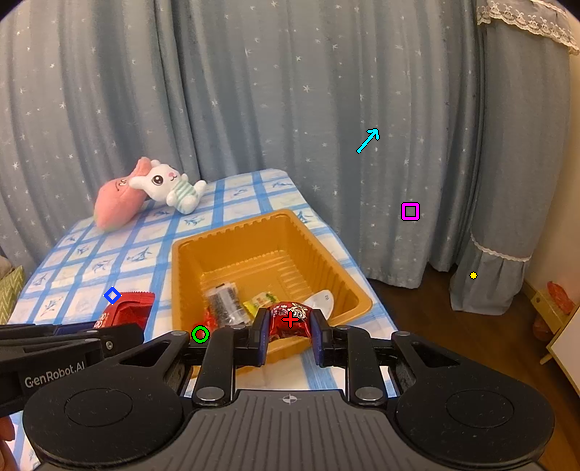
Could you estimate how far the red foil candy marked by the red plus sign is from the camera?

About 13.2 centimetres

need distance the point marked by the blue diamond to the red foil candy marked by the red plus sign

About 44.3 centimetres

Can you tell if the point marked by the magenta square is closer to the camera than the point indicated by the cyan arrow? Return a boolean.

False

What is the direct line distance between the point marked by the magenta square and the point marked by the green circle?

About 105.9 centimetres

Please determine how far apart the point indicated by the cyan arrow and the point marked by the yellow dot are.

About 77.8 centimetres

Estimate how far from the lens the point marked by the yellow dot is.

About 104.1 centimetres

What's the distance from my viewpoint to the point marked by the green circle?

About 28.5 centimetres

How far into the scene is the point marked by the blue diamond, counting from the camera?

About 42.4 centimetres

